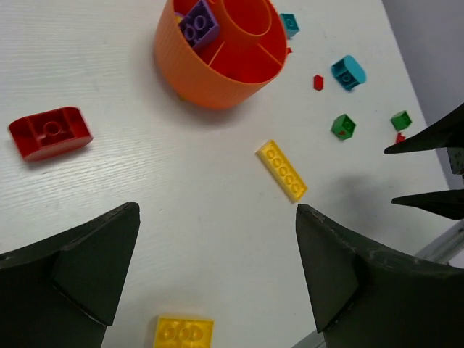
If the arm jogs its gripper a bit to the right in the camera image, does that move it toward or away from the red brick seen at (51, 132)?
away from
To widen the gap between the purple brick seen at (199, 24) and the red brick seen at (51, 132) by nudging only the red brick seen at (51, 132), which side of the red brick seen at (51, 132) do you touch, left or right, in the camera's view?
right
